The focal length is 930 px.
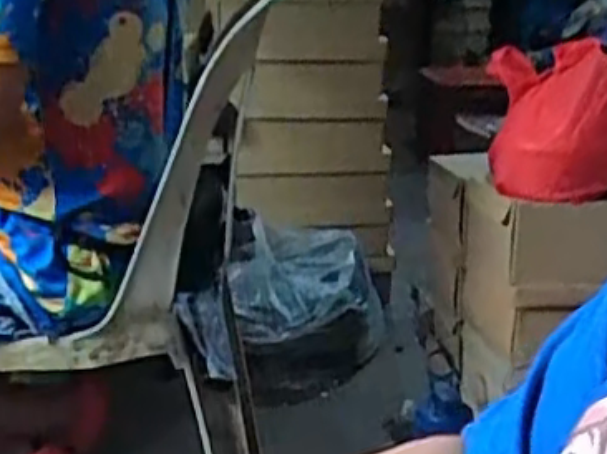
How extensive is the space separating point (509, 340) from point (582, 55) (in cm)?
35.3

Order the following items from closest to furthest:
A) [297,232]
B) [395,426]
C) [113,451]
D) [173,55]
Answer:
1. [173,55]
2. [113,451]
3. [395,426]
4. [297,232]

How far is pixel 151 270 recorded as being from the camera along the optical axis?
1.040 m

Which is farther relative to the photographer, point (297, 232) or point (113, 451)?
point (297, 232)

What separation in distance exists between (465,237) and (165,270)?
0.423 metres

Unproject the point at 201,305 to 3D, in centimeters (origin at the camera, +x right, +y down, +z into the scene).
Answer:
(-12.1, 9.4, 109.7)

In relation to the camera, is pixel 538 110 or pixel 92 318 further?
pixel 538 110

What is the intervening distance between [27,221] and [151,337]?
19.5cm

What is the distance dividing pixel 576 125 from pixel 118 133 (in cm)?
50.9

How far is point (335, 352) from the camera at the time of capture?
1.761m

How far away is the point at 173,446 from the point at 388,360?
0.500 meters

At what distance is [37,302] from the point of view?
0.957 m

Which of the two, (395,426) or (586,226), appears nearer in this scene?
(586,226)

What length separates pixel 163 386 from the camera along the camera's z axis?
1.392m

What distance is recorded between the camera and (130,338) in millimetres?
1025

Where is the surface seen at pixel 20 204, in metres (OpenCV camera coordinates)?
(-0.300, -0.024, 0.980)

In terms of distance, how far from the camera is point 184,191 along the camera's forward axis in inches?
40.57

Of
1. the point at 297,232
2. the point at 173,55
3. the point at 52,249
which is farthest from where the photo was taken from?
the point at 297,232

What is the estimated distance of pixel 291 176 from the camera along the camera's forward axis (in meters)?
1.950

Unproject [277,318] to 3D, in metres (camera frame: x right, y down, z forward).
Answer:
(-0.047, 0.168, 1.691)

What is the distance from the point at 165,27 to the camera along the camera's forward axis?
1.008 meters

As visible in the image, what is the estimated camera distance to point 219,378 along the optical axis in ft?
3.600

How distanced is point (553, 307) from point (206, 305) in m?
0.413
